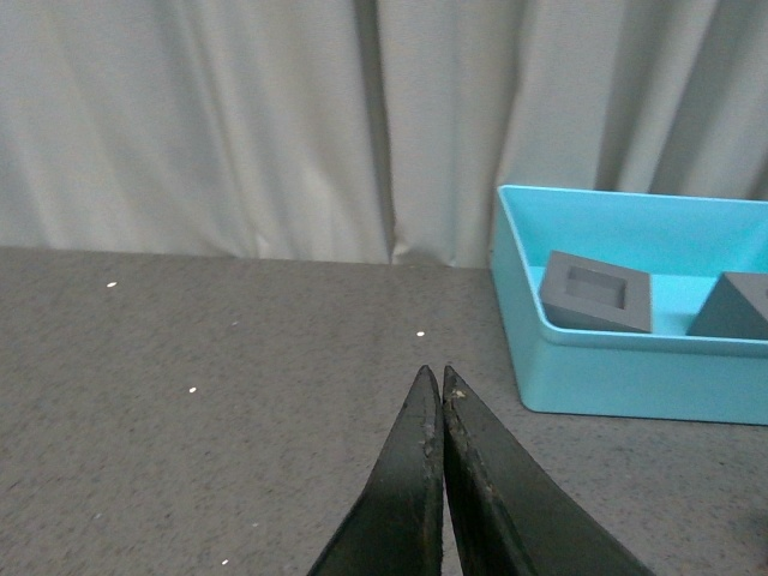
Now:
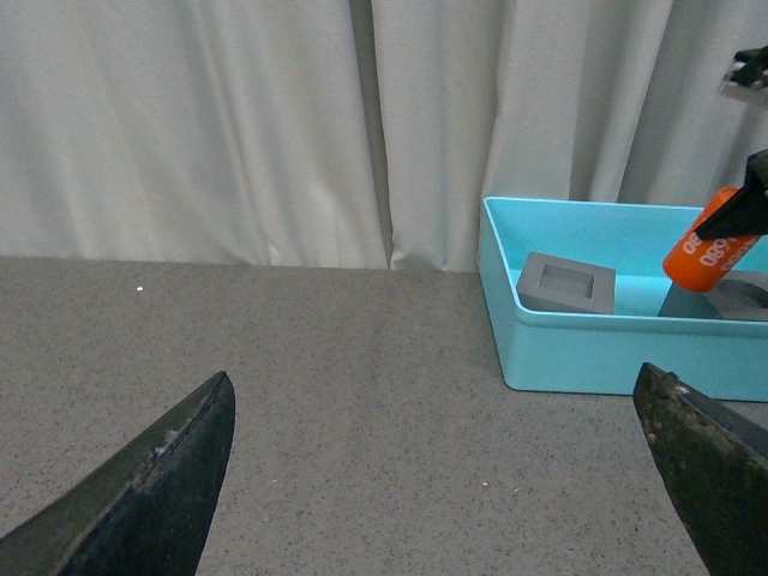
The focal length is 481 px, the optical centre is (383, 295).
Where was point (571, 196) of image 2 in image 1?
[598, 183]
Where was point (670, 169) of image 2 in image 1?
[710, 156]
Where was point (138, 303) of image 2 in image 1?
[109, 301]
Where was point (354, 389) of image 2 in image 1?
[350, 409]
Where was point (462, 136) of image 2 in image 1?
[476, 115]
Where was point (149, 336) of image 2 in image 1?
[119, 342]
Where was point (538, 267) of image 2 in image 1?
[562, 269]
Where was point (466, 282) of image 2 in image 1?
[476, 280]
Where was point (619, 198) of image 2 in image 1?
[653, 187]
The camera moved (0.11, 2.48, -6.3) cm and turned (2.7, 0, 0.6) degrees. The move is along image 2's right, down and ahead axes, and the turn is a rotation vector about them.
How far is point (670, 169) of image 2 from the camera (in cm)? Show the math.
Match in image 1: (710, 156)
Lens distortion: small
Corrected for the turn = (710, 156) rotated by (-2.7, 0, -0.6) degrees = (705, 177)
Parallax in x = 705 - 670 = 35 px
Pixels from centre = 705 - 383 = 322 px
Depth = (focal length * move right - pixels from centre * move ahead) / parallax = (481 * 0.11 - 322 * (-6.3)) / 35 = (52.91 - (-2028.6)) / 35 = 2081.51 / 35 = 59.5 cm
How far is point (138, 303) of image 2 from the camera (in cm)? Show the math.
Match in image 1: (109, 301)
Lens distortion: small
Corrected for the turn = (109, 301) rotated by (-2.7, 0, -0.6) degrees = (109, 327)
Parallax in x = 109 - 138 = -29 px
Pixels from centre = 109 - 383 = -274 px
Depth = (focal length * move right - pixels from centre * move ahead) / parallax = (481 * 0.11 - (-274) * (-6.3)) / (-29) = (52.91 - 1726.2) / (-29) = -1673.29 / (-29) = 57.7 cm
